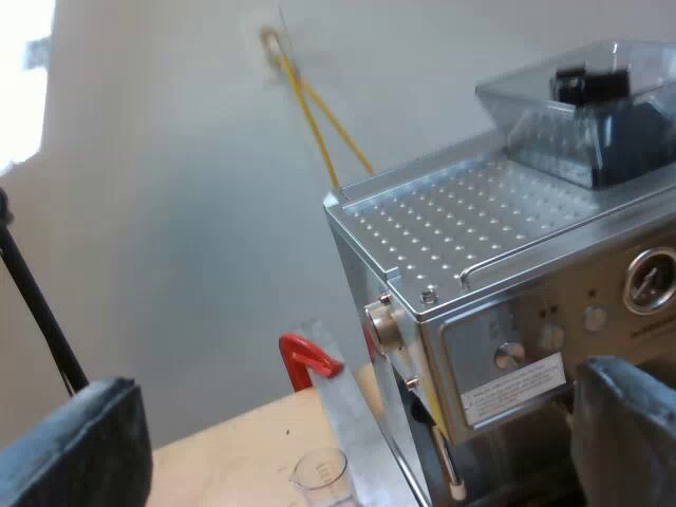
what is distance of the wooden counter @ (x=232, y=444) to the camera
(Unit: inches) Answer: about 33.4 in
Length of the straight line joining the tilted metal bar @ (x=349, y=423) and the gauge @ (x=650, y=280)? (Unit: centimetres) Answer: about 41.9 cm
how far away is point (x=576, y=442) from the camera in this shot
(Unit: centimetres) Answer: about 12.1 cm
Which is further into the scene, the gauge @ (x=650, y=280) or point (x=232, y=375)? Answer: point (x=232, y=375)
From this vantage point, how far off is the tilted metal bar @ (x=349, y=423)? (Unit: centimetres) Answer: about 73.9 cm
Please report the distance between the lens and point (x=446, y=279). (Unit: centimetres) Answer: about 40.1 cm
